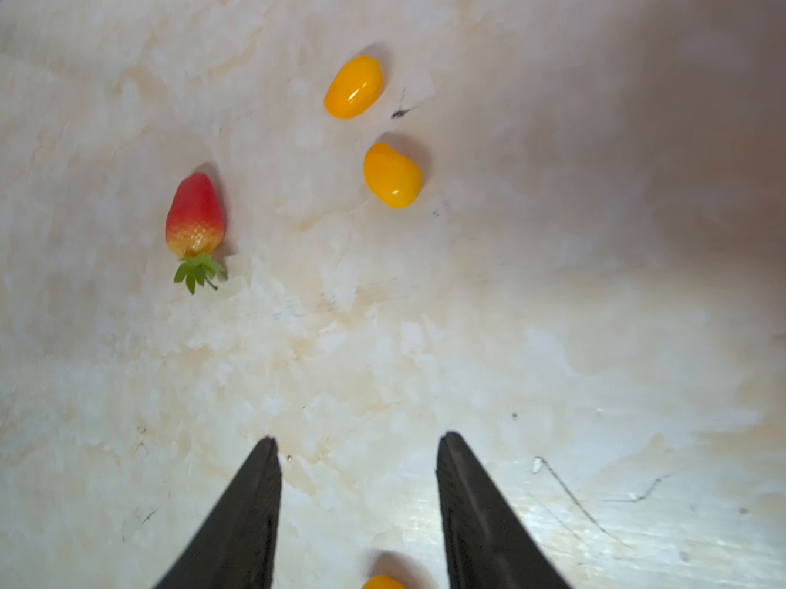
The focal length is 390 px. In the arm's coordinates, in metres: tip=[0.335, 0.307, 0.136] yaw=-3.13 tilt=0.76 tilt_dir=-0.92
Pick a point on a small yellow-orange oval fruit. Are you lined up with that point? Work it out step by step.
Small yellow-orange oval fruit: at (356, 88)
Going straight down, the gripper lands at: (479, 374)
Gap right in the picture: about -0.058 m
Gap up in the picture: about 0.144 m
Picture right, in the arm's axes = (cos(yaw), sin(yaw)) = (cos(-3.13), sin(-3.13)) = (-1.000, -0.012)
Picture up, in the arm's axes = (-sin(yaw), cos(yaw)) = (0.012, -1.000)
Move = gap right * picture right + gap up * picture up = -0.058 * (-1.000, -0.012) + 0.144 * (0.012, -1.000) = (0.060, -0.143) m
Goal = tip + move = (0.335, 0.307) + (0.060, -0.143) = (0.395, 0.164) m
Distance to move = sqrt(0.060^2 + (-0.143)^2) = 0.155 m
Lined up (within 0.02 m)? 0.155 >= 0.02, so no
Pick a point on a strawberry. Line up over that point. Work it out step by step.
Strawberry: at (195, 220)
Going straight down, the gripper lands at: (479, 374)
Gap right in the picture: about -0.175 m
Gap up in the picture: about 0.080 m
Picture right, in the arm's axes = (cos(yaw), sin(yaw)) = (cos(-3.13), sin(-3.13)) = (-1.000, -0.012)
Picture up, in the arm's axes = (-sin(yaw), cos(yaw)) = (0.012, -1.000)
Move = gap right * picture right + gap up * picture up = -0.175 * (-1.000, -0.012) + 0.080 * (0.012, -1.000) = (0.176, -0.078) m
Goal = tip + move = (0.335, 0.307) + (0.176, -0.078) = (0.511, 0.229) m
Distance to move = sqrt(0.176^2 + (-0.078)^2) = 0.193 m
Lined up already (within 0.02 m)? 0.193 >= 0.02, so no
